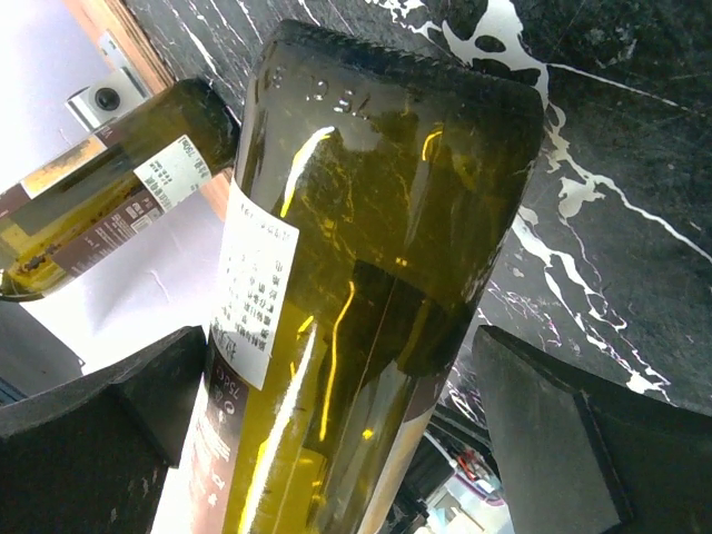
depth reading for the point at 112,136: 33.5 cm
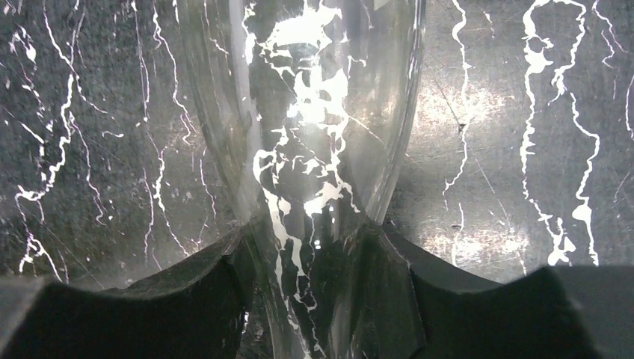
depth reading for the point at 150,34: 16.8 cm
